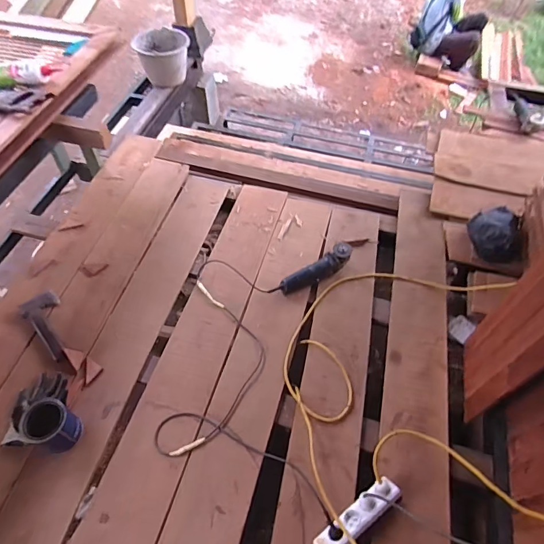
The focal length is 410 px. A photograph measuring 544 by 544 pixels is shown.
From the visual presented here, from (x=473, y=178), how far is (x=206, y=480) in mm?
1431

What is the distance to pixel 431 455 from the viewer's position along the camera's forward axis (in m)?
1.095

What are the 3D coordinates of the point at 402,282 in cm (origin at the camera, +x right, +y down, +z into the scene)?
(43.6, 3.4, 137.1)

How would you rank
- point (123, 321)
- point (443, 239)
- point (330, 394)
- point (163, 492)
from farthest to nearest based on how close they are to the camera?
point (443, 239) > point (123, 321) > point (330, 394) > point (163, 492)

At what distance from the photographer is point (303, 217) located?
1.600 m

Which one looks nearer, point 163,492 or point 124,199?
point 163,492

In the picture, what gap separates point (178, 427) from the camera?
115.2 cm

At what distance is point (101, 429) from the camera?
1144mm

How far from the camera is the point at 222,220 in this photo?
159.5 cm

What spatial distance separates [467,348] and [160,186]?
1.279 metres

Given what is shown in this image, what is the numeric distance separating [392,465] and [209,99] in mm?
2193

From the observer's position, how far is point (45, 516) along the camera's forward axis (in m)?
1.024

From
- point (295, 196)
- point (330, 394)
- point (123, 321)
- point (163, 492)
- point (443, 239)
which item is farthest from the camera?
point (295, 196)

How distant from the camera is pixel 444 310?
4.431ft

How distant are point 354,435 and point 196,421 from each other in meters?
0.446

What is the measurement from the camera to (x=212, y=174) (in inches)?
70.60

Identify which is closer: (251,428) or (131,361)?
(251,428)

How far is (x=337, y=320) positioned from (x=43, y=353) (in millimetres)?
931

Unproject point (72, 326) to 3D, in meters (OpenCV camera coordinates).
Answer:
(-0.641, 0.176, 1.320)

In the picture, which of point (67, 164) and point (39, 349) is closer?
point (39, 349)

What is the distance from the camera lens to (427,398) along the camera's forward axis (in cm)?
119.7

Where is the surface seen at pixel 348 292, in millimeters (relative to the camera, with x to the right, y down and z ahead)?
(262, 72, 1404)

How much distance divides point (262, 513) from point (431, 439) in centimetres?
50.9
